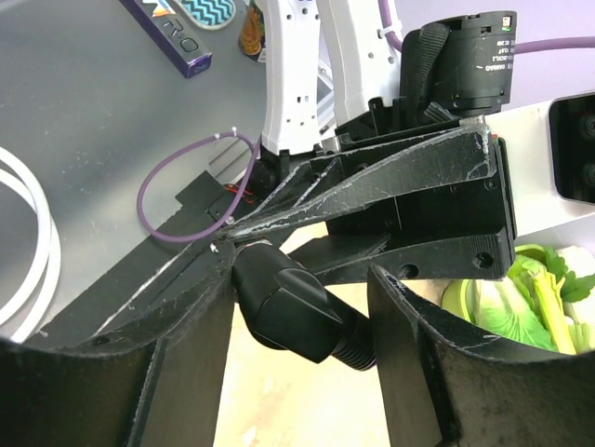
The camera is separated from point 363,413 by 56.5 cm.
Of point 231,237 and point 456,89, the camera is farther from point 456,89.
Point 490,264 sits 16.0 cm from the camera.
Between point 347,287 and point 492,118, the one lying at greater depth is point 347,287.
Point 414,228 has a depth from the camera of 18.4 cm.
